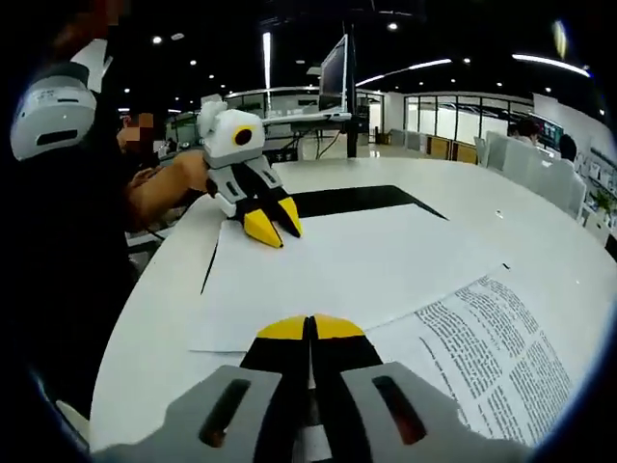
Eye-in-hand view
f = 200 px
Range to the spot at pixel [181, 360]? Approximately 0.096 meters.
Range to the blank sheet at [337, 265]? Approximately 0.182 meters.
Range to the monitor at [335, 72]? Approximately 0.470 meters.
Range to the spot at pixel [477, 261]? Approximately 0.159 meters.
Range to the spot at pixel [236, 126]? Approximately 0.201 meters.
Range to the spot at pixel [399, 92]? Approximately 5.005 meters.
